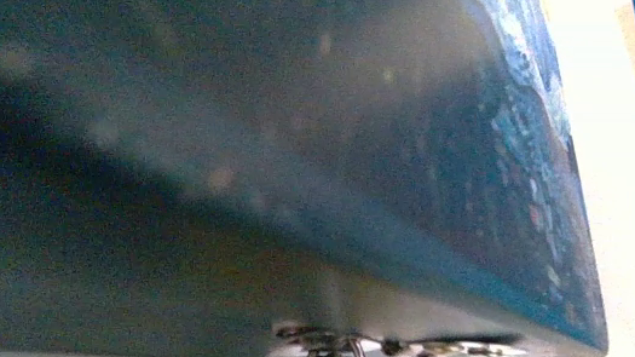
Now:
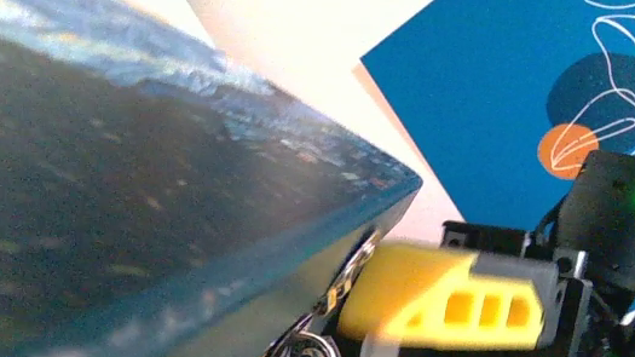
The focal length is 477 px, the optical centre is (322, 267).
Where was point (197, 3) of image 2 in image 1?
out of view
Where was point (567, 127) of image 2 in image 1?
out of view
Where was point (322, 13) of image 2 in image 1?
out of view
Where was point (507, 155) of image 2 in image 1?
out of view
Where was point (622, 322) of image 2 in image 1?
out of view
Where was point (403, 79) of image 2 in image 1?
out of view
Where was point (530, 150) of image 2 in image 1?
out of view
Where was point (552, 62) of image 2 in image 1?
out of view
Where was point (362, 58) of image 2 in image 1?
out of view
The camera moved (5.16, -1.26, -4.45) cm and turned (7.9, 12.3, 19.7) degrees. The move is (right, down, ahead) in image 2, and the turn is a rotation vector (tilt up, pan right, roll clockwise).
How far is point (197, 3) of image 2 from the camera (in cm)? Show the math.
Match in image 1: out of view, so can't triangulate
Depth by eye ~ 62.7 cm
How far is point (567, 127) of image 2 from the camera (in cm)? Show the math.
Match in image 1: out of view, so can't triangulate
Depth by eye ~ 52.4 cm
